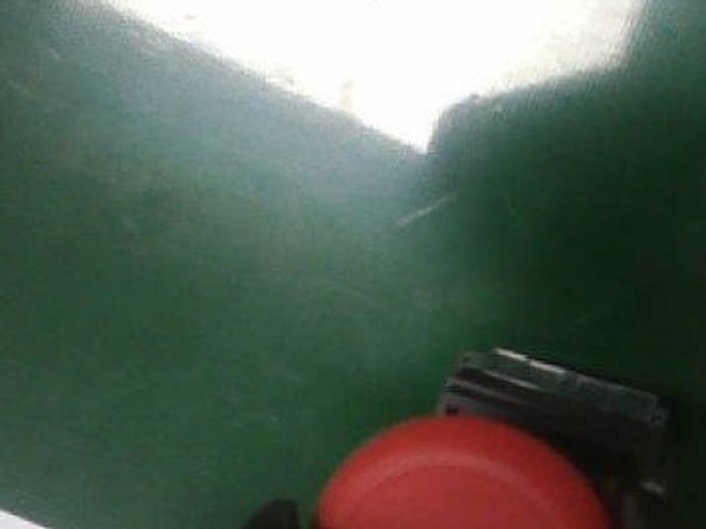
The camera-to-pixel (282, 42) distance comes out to eighteen centimetres.
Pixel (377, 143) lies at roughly eighteen centimetres from the camera.
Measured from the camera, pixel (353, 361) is nineteen centimetres away.
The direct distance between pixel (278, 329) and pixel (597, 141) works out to seven centimetres.
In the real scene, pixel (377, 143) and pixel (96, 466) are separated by eight centimetres, point to point.
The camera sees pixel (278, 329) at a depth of nineteen centimetres.
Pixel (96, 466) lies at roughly twenty centimetres from the camera.
